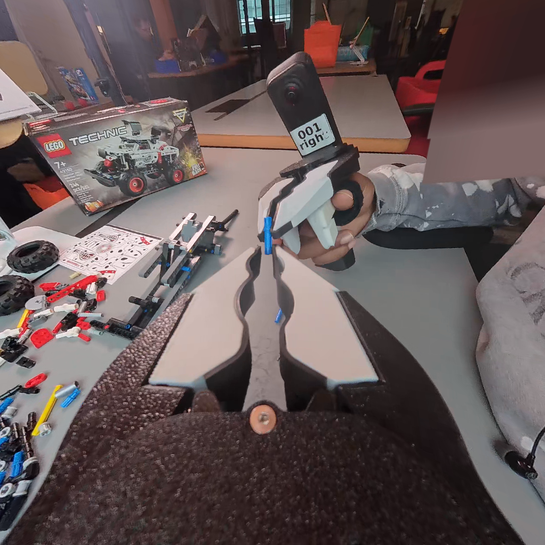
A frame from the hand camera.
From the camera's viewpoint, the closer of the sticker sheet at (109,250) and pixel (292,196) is pixel (292,196).
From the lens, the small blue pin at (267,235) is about 6in away.
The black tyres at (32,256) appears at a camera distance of 12in.
